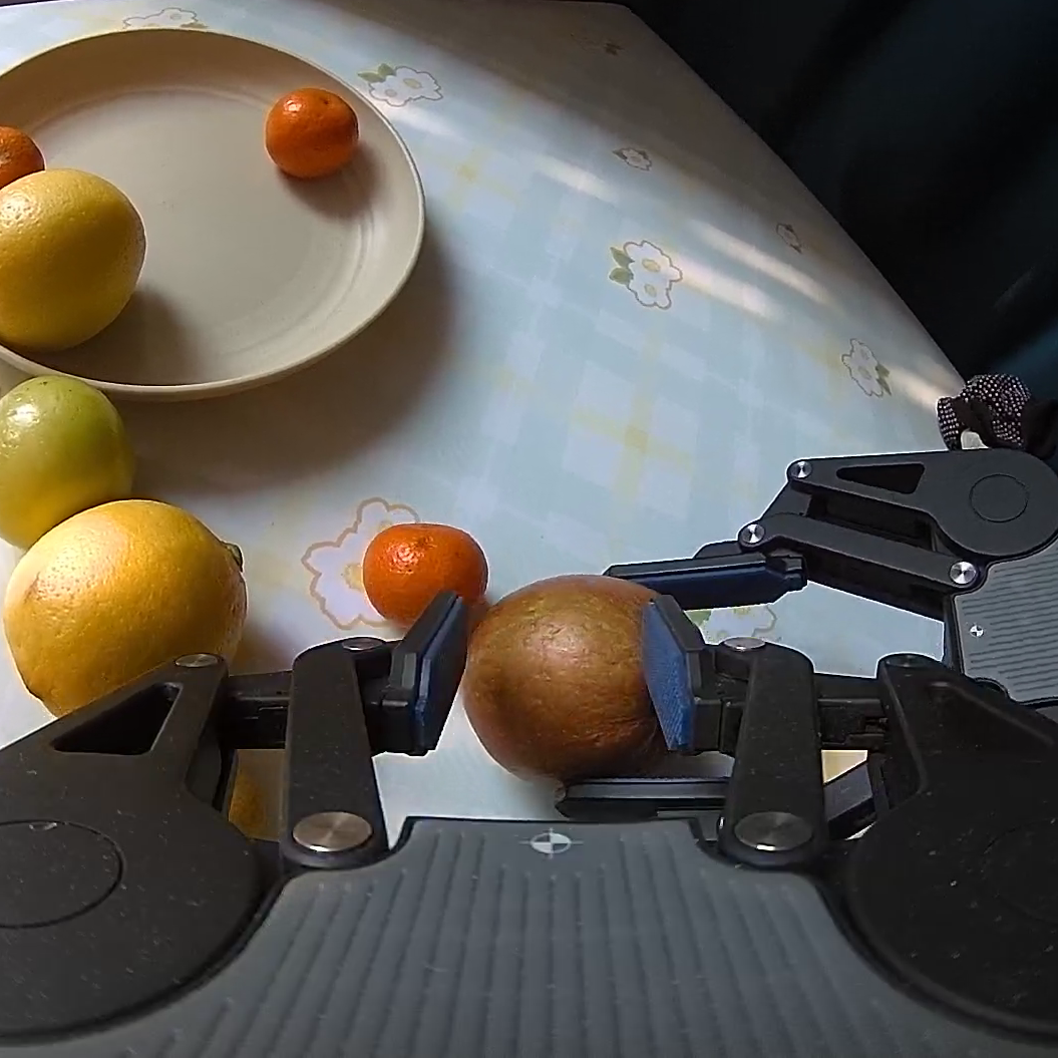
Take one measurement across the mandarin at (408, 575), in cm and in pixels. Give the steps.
True size ≈ 3.5 cm
Endpoints: (360, 573), (487, 579)
Apparent size = √((487 - 360)² + (579 - 573)²) = 127 px
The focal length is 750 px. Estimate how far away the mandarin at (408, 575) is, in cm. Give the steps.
Depth = focal length · true size / apparent size = 750 · 3.5 / 127 = 20.7 cm
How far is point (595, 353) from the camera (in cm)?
31.6
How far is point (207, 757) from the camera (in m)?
0.075
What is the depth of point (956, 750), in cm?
6.8
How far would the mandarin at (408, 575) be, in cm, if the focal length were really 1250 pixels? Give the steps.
Depth = focal length · true size / apparent size = 1250 · 3.5 / 127 = 34.4 cm
